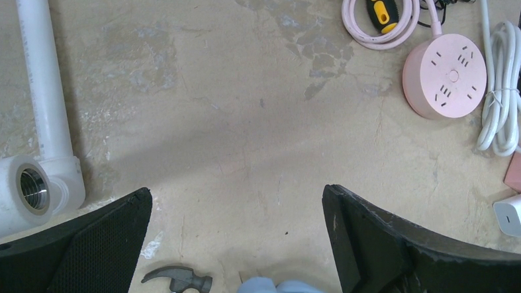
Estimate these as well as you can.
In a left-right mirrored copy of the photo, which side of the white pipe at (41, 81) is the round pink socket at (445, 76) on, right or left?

left

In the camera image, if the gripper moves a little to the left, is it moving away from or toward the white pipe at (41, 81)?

toward

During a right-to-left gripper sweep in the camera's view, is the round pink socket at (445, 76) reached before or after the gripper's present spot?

before

